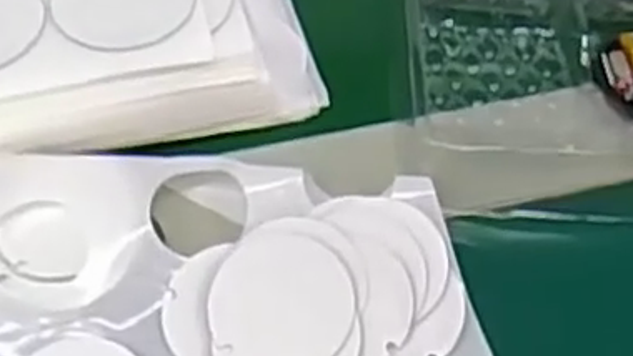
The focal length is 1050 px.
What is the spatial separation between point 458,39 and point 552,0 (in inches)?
1.70

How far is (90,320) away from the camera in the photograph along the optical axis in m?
0.302

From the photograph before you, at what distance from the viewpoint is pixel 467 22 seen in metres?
0.374

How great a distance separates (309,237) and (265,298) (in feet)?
0.074

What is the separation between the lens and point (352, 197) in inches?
12.60

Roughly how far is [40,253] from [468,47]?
0.159 metres

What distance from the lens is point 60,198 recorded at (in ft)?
1.025

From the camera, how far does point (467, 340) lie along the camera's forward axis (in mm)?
303

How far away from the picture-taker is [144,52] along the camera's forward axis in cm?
32.0

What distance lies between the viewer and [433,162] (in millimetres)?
325

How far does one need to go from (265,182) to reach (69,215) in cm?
5.8

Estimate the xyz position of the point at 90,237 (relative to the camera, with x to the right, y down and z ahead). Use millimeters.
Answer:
(-65, 17, 309)

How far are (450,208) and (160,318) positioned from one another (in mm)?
93

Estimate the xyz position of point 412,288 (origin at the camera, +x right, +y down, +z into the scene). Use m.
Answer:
(0.028, 0.032, 0.304)

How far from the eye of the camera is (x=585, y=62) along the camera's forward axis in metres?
0.353

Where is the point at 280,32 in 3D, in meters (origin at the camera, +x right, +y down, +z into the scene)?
(-0.013, -0.053, 0.378)

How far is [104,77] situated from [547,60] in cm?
15.1

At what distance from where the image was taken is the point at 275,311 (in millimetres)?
302
